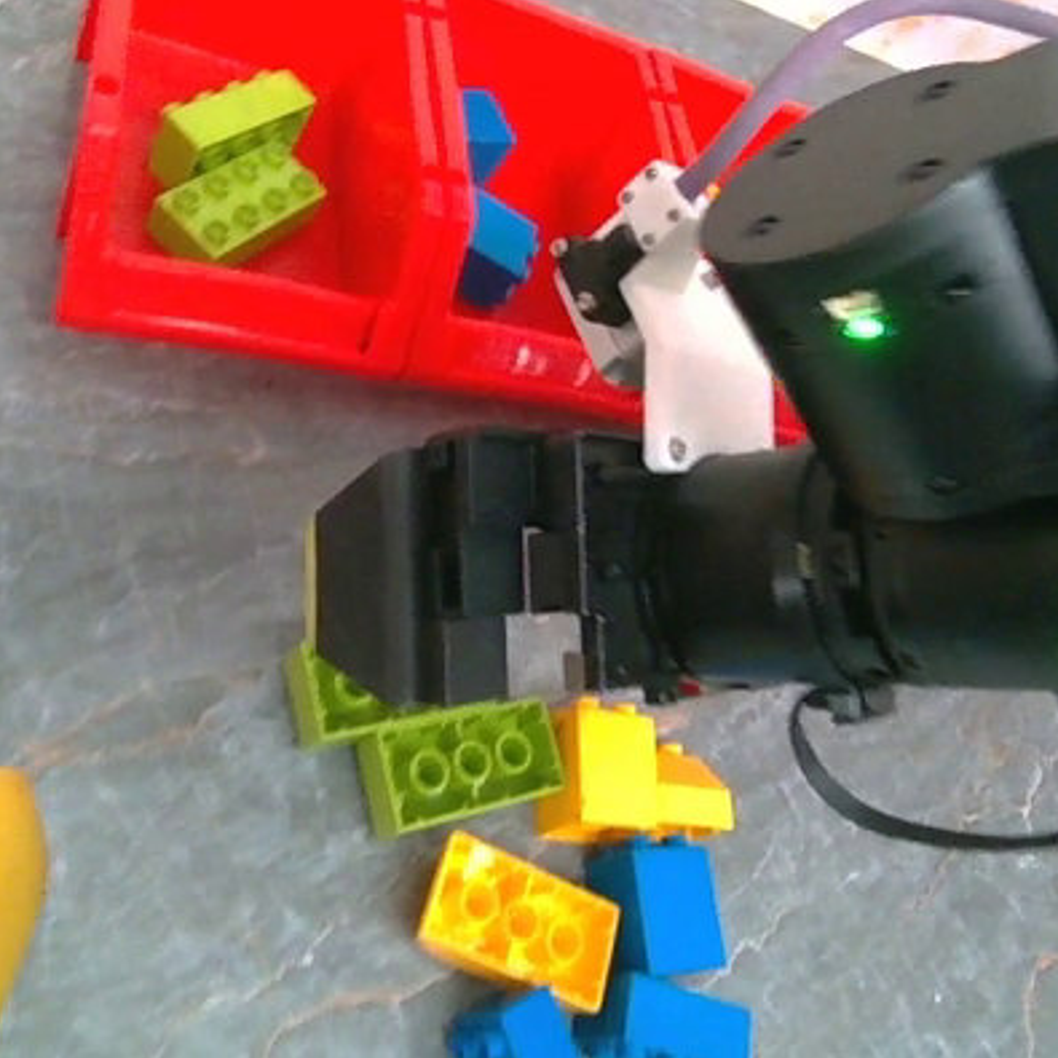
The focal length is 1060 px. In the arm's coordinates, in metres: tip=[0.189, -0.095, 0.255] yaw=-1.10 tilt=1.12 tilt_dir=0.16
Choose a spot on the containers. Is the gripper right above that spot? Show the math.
Containers: pixel (229, 304)
Where the gripper would land: (51, 1005)
Offset right in the picture ≈ 0.001 m
Offset up in the picture ≈ 0.208 m
Picture right, in the arm's axes = (cos(yaw), sin(yaw)) = (cos(-1.10), sin(-1.10)) = (0.454, -0.891)
Picture up, in the arm's axes = (-sin(yaw), cos(yaw)) = (0.891, 0.454)
Move = offset right * picture right + offset up * picture up = 0.001 * (0.454, -0.891) + 0.208 * (0.891, 0.454) = (0.186, 0.094) m
New position = tip + move = (0.189, -0.095) + (0.186, 0.094) = (0.375, -0.001) m
Length of the move = sqrt(0.186^2 + 0.094^2) = 0.208 m
Lined up (within 0.02 m)? 0.208 >= 0.02, so no
